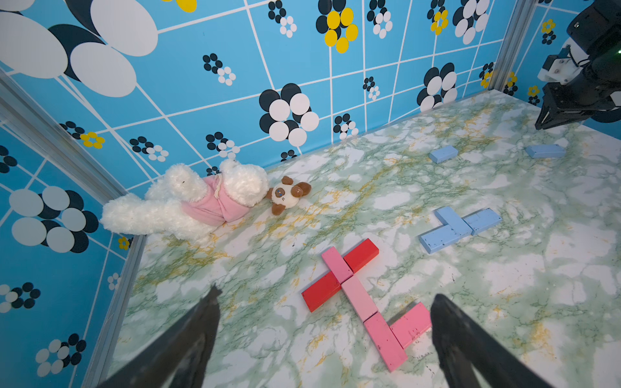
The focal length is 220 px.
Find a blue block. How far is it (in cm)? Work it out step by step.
Pixel: (447, 152)
Edges: (431, 159), (456, 149)
Apparent size = sqrt((456 - 431)^2 + (159 - 149)^2) = 27 px
Actual size ≈ 6.7 cm
Distance = focal length * actual size / apparent size = 220 * 6.7 / 27 = 54.6 cm
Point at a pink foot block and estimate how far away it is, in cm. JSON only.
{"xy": [412, 324], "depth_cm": 31.1}
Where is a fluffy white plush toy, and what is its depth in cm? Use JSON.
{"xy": [188, 204], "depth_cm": 39.8}
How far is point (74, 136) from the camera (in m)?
0.45
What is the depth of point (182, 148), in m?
0.55
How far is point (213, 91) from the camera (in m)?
0.50
